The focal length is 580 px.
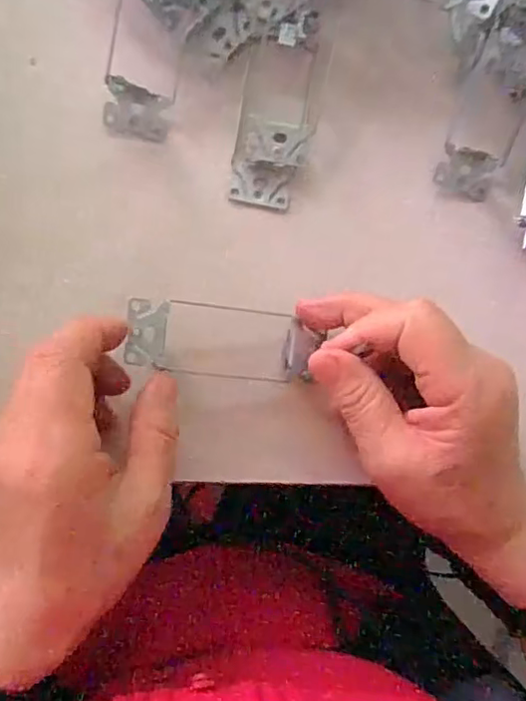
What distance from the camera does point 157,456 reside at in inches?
10.33

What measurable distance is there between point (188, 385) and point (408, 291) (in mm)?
132

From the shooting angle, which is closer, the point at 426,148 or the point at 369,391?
the point at 369,391

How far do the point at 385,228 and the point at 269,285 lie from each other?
0.228 feet

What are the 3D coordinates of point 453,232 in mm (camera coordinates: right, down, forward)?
(104, -62, 336)

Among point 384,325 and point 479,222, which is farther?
point 479,222

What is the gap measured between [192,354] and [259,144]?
114 mm

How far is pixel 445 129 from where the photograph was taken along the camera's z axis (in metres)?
0.335

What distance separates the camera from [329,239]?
333 mm

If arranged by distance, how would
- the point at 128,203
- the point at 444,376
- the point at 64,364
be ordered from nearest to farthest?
the point at 64,364 → the point at 444,376 → the point at 128,203

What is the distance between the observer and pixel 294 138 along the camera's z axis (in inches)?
12.71

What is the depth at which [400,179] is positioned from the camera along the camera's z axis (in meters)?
0.334

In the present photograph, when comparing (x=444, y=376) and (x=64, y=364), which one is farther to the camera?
(x=444, y=376)

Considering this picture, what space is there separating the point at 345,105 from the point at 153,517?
23.9cm

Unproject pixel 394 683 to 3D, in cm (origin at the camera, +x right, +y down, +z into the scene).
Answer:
(7.6, 19.1, 31.7)

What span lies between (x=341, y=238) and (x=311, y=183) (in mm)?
33

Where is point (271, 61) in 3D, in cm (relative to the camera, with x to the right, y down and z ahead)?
(0.3, -14.9, 32.8)

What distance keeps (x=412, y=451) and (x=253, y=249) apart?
0.141 m

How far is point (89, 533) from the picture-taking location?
235 mm

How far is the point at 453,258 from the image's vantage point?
1.099 feet

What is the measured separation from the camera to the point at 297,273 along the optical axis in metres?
0.333

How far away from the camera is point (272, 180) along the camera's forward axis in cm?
32.8

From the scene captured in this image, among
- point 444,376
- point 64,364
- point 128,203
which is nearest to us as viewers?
point 64,364
